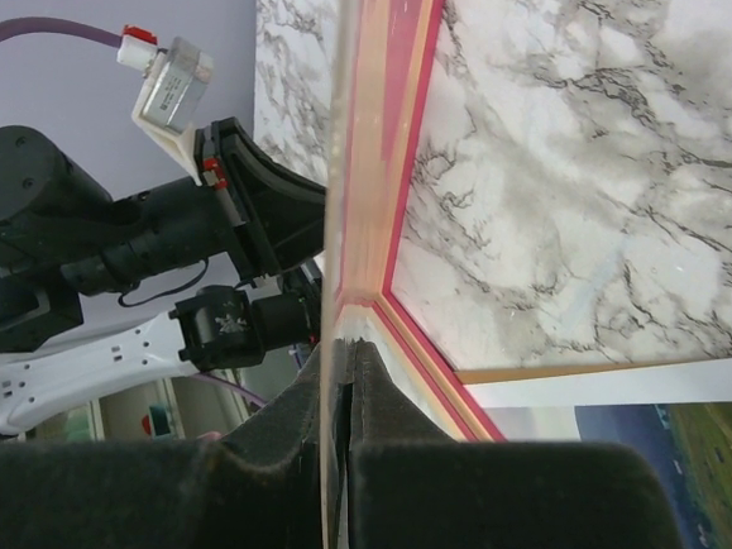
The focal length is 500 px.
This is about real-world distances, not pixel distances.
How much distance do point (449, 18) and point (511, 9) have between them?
1.96 inches

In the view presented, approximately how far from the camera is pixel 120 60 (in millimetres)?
279

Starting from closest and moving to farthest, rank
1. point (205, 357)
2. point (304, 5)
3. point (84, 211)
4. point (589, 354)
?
point (589, 354), point (84, 211), point (304, 5), point (205, 357)

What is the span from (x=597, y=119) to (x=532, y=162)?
4.2 centimetres

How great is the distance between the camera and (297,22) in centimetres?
48.0

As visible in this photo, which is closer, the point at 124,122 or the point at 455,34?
the point at 455,34

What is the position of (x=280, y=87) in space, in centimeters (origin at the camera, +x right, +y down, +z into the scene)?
(-9.6, -20.8, 55.6)

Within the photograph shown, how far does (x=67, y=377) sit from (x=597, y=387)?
1.576 ft

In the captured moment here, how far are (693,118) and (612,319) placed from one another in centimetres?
9.2

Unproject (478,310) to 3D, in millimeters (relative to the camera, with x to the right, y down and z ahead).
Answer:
(72, 23, 317)

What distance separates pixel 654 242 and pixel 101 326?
845 millimetres

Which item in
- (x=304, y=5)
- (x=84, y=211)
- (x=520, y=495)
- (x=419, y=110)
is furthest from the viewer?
(x=304, y=5)

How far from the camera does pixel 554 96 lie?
0.235 metres

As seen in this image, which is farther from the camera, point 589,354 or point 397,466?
point 589,354

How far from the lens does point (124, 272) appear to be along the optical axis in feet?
1.079

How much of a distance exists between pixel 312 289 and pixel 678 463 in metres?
0.442

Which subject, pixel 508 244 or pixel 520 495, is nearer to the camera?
pixel 520 495

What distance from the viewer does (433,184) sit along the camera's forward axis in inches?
13.19

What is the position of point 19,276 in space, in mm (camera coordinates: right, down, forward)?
(-209, 1, 298)

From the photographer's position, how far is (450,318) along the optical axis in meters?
0.347

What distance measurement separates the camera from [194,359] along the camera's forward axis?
0.511 m

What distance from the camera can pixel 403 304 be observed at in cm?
40.3

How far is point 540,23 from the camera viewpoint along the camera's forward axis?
235 millimetres
